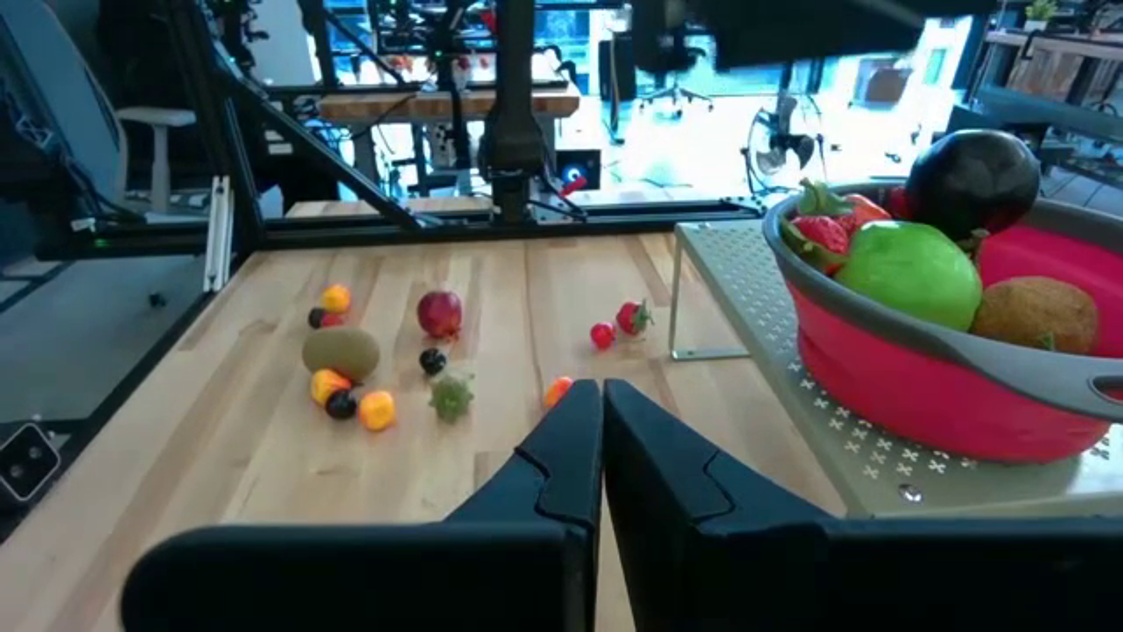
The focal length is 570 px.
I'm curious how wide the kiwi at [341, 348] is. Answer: Approximately 3.9cm
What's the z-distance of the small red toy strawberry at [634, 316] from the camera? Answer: Approximately 58.6cm
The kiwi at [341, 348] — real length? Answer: Approximately 6.8cm
